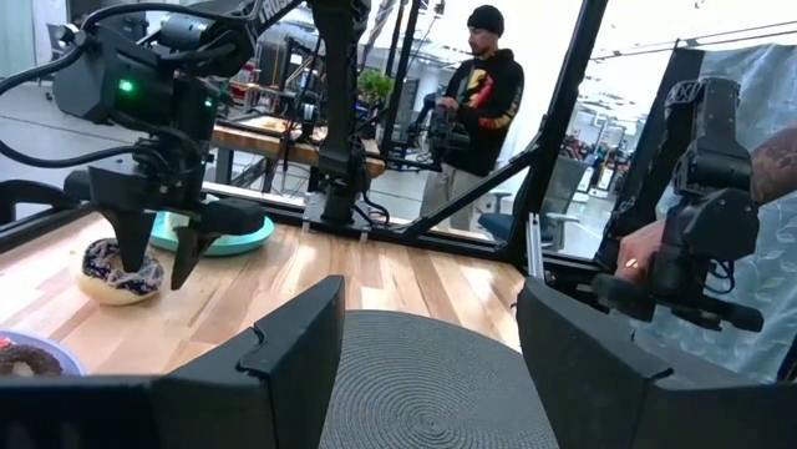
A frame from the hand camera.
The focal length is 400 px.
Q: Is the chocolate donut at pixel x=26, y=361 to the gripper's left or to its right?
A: left
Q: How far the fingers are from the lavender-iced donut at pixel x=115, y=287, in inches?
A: 16.4 inches
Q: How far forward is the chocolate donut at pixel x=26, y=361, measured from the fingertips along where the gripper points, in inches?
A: 5.7 inches
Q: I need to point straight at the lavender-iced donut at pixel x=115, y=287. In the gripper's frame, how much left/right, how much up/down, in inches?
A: 11.7 inches left / 5.4 inches down
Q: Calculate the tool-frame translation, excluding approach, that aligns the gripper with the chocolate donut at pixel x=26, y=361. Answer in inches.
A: 11.3 inches left / 5.4 inches down
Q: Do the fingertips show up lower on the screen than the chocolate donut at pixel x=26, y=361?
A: no
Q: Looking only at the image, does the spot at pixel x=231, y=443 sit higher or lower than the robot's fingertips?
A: lower
